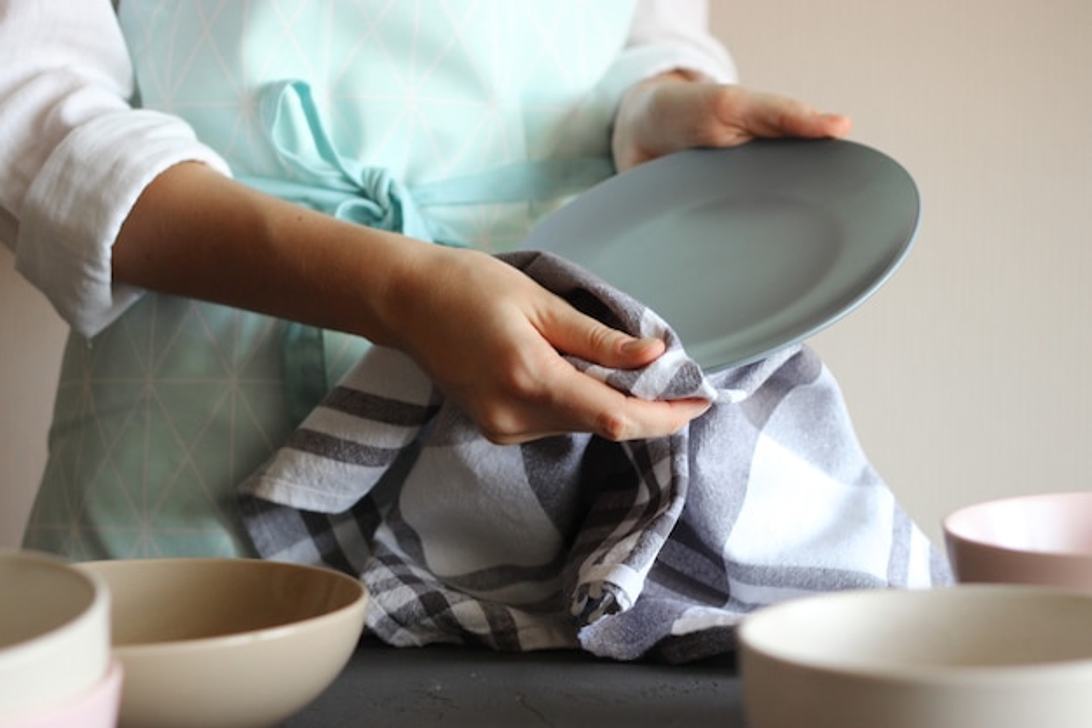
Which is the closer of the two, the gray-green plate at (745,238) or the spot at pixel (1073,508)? In the comparison between the gray-green plate at (745,238) and the spot at pixel (1073,508), the closer to the camera is the spot at pixel (1073,508).
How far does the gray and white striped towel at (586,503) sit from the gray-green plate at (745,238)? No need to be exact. In the real scene, the gray-green plate at (745,238) and the gray and white striped towel at (586,503) are separated by 0.2 metres, point to point.
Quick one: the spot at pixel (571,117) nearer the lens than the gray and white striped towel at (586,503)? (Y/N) N
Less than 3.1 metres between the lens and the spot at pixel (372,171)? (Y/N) Y
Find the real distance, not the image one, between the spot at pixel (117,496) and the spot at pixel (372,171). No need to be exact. Measured point to point, the spot at pixel (117,496) and the spot at pixel (372,171) are 0.3 metres apart.
